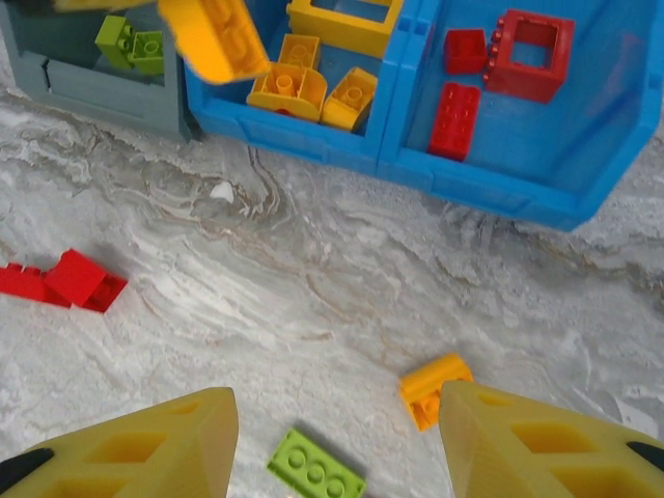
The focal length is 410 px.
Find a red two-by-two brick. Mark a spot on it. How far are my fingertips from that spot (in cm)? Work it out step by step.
Where the fingertips would meet: at (338, 402), depth ≈ 9.3 cm
Red two-by-two brick: at (460, 99), depth ≈ 34.0 cm
Ahead = object depth - fingertip depth = 34.0 - 9.3 = 24.7 cm
Right of the fingertips ≈ 10.6 cm
Down from the fingertips ≈ -16.2 cm
Straight-line distance = sqrt(ahead^2 + right^2 + down^2) = sqrt(24.7^2 + 10.6^2 + (-16.2)^2) = 31.4 cm
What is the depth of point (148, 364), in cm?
31.0
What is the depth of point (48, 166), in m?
0.364
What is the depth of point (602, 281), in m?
0.314
